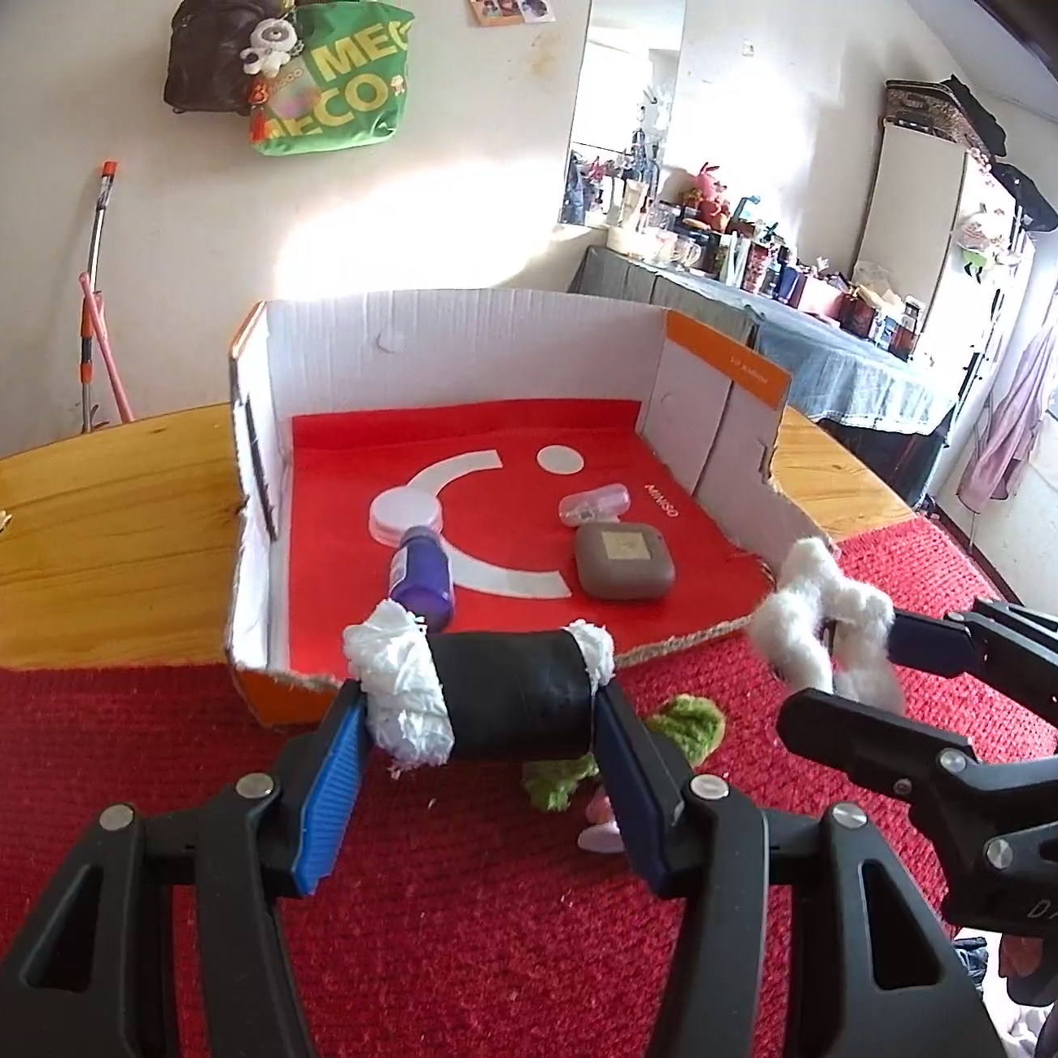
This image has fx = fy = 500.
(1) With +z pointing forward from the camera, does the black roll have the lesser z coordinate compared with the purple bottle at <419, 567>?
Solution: Yes
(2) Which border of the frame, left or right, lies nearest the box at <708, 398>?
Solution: Right
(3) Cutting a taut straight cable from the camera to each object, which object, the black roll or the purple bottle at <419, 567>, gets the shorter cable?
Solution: The black roll
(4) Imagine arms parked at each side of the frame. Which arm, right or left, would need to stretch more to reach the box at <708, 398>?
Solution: Left
